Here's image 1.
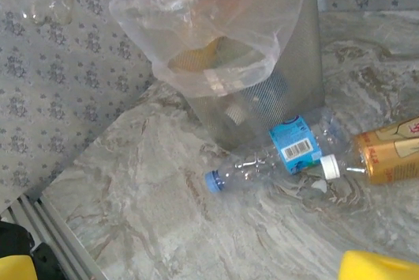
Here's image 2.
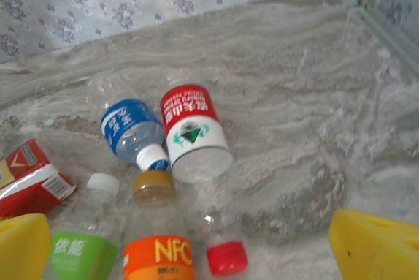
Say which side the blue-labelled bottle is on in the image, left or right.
left

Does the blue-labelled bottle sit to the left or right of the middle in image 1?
right

